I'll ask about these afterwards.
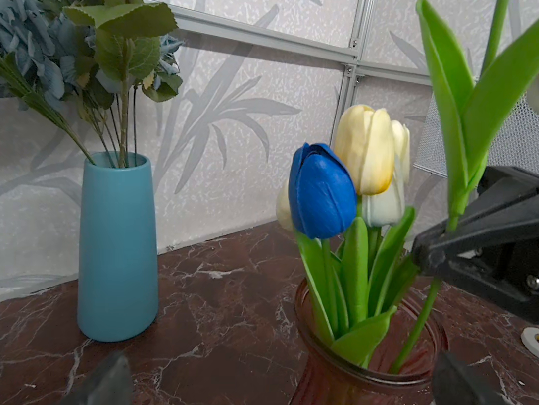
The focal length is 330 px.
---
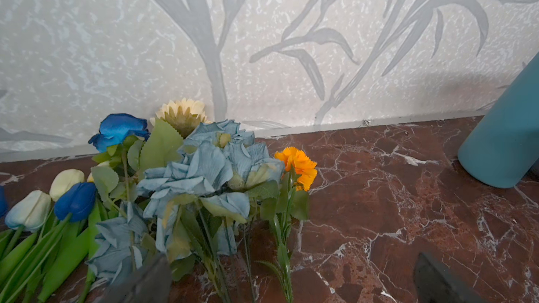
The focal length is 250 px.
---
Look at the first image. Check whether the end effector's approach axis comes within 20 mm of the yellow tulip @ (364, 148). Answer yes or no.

no

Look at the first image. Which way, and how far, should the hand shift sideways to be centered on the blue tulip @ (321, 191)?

right 20 mm

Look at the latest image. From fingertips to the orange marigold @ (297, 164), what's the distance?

256 mm

